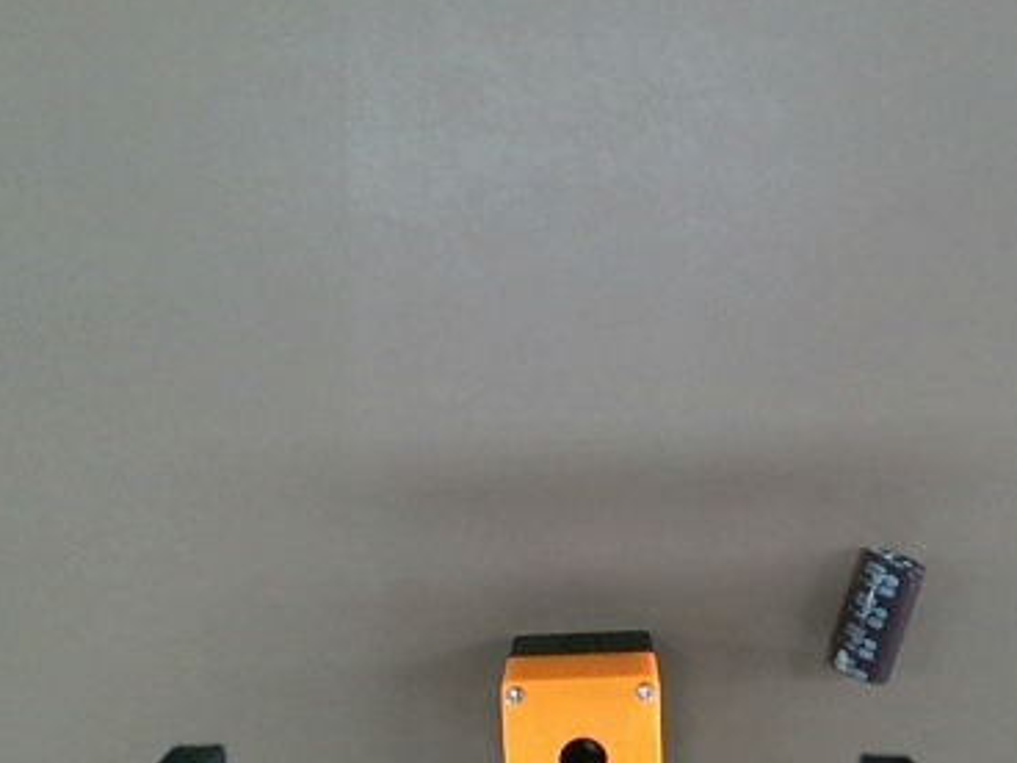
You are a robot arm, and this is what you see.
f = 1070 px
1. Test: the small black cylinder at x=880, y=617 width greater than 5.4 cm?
no
